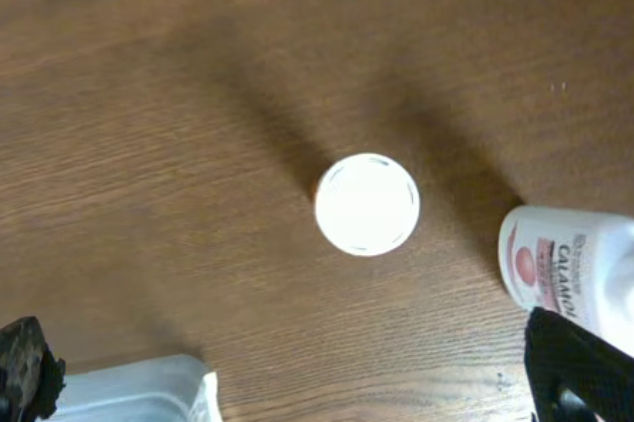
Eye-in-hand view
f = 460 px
**Question:** 7 cm of clearance, enough for the white round cap at (368, 204)? Answer yes or no.
**Answer:** yes

**Question:** Camera-wise, the white lotion bottle at (563, 268) or the white round cap at (368, 204), which is closer?
**Answer:** the white round cap

